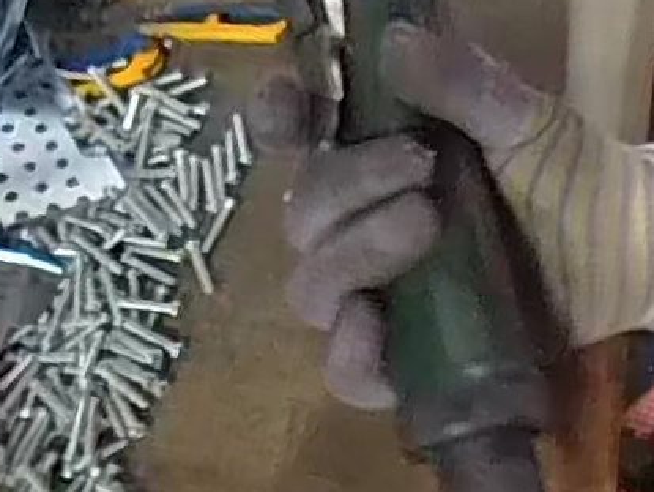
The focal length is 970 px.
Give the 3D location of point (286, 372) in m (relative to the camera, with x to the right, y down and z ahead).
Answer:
(-0.013, 0.044, 0.339)

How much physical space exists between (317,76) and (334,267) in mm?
61

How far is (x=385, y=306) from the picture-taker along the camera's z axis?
10.25 inches

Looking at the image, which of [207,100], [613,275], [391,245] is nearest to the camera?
[391,245]

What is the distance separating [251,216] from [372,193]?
0.116m

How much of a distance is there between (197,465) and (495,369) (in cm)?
12.8

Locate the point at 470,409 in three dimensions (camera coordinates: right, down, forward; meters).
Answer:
(0.036, 0.041, 0.240)

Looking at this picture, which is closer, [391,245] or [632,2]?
[391,245]

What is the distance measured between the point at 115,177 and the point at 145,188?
0.012 metres

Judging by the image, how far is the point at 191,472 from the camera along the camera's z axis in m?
0.331

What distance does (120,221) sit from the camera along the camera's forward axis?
0.367 metres

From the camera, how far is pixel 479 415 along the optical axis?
24.0cm

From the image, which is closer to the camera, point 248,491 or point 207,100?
point 248,491

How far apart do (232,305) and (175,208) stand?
0.142 ft

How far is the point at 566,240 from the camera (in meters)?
0.288

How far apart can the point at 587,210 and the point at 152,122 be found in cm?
17.7

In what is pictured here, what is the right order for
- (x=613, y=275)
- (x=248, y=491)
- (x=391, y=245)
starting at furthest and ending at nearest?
(x=248, y=491) > (x=613, y=275) > (x=391, y=245)

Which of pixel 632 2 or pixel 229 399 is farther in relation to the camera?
pixel 632 2

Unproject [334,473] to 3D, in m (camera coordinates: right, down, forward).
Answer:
(0.003, 0.076, 0.324)

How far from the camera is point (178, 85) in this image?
0.389 metres

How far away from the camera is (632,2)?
15.49 inches

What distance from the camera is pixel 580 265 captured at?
0.291 meters

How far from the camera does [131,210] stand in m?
0.368
